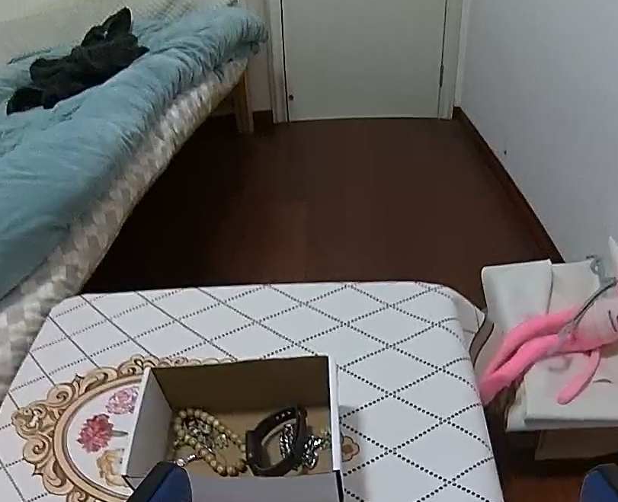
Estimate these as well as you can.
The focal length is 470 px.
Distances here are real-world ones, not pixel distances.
### The spot at pixel (244, 264) from the spot at pixel (58, 167), distance?
Approx. 2.5ft.

### If I'm looking through this camera, how far away is the spot at pixel (244, 264)?
Approx. 4.7ft.

### Please tell me whether the spot at pixel (611, 324) or the spot at pixel (217, 119) is farther from the camera.
The spot at pixel (217, 119).

